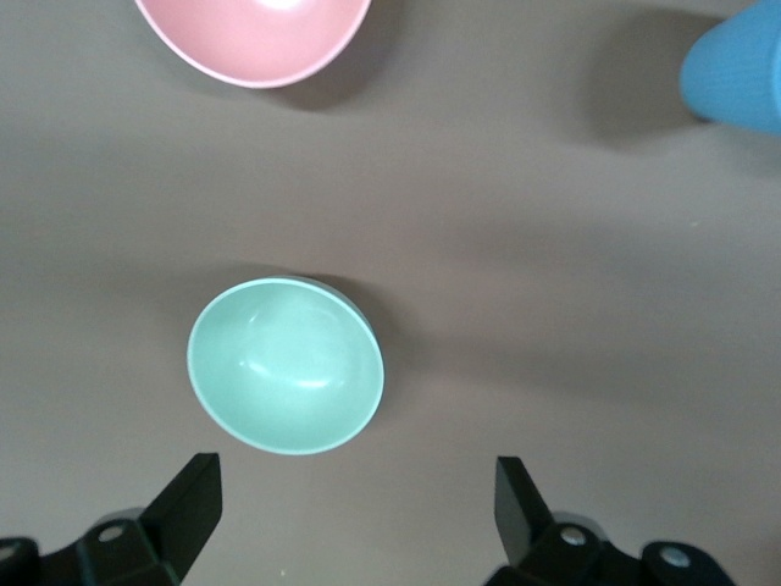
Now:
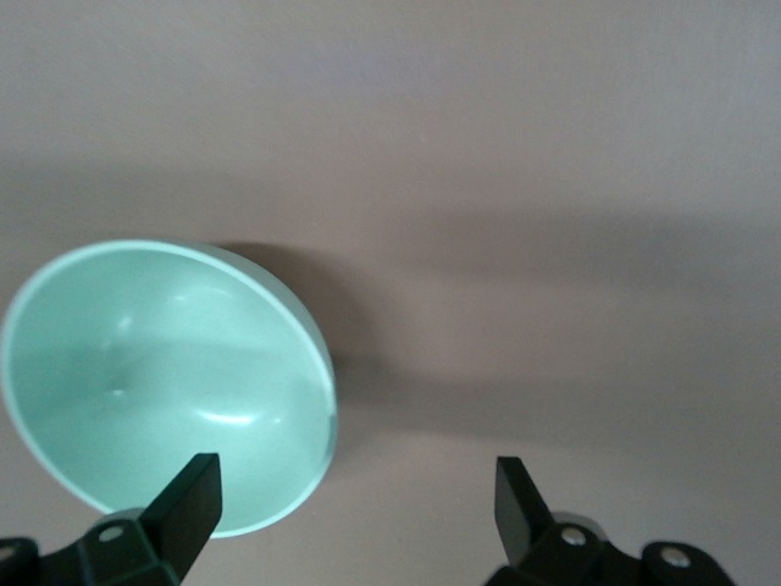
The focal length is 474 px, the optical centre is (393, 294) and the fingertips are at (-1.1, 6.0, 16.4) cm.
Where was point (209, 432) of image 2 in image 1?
[297, 391]
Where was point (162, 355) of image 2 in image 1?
[274, 341]
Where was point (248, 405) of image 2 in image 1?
[324, 374]
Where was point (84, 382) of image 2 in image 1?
[228, 358]
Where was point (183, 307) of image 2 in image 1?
[288, 310]
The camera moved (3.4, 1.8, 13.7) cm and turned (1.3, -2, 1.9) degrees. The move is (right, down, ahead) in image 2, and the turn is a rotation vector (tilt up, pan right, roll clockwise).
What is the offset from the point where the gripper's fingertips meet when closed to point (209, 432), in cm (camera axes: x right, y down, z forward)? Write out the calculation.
In image 1: (297, 391)
Lens distortion: small
Without the rotation = (297, 391) rotated by (-1.3, 2, -1.9) degrees = (317, 404)
Disparity in x = 317 - 209 = 108 px
Pixels from centre = 317 - 393 = -76 px
Depth = (focal length * move right - pixels from centre * move ahead) / disparity = (474 * 3.4 - (-76) * 13.7) / 108 = (1611.6 - (-1041.2)) / 108 = 2652.8 / 108 = 24.6 cm
Right of the camera = (x - centre x) * depth / focal length = (209 - 393) * 24.6 / 474 = -9.5 cm
Down from the camera = (y - centre y) * depth / focal length = (432 - 294) * 24.6 / 474 = 7.2 cm
From the fingertips = (right, down, depth) - fingertips = (-9.5, 7.2, 24.6) - (-1.1, 6.0, 16.4) = (-8.4, 1.2, 8.2) cm
Would closing now pinch that exact spot? no
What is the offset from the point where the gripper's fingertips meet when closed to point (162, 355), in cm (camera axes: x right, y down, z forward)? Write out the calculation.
In image 1: (274, 341)
Lens distortion: small
Without the rotation = (274, 341) rotated by (-1.3, 2, -1.9) degrees = (293, 355)
Disparity in x = 293 - 162 = 131 px
Pixels from centre = 293 - 393 = -100 px
Depth = (focal length * move right - pixels from centre * move ahead) / disparity = (474 * 3.4 - (-100) * 13.7) / 131 = (1611.6 - (-1370)) / 131 = 2981.6 / 131 = 22.8 cm
Right of the camera = (x - centre x) * depth / focal length = (162 - 393) * 22.8 / 474 = -11.1 cm
Down from the camera = (y - centre y) * depth / focal length = (355 - 294) * 22.8 / 474 = 2.9 cm
From the fingertips = (right, down, depth) - fingertips = (-11.1, 2.9, 22.8) - (-1.1, 6.0, 16.4) = (-10.0, -3.1, 6.4) cm
Would closing now pinch that exact spot? no
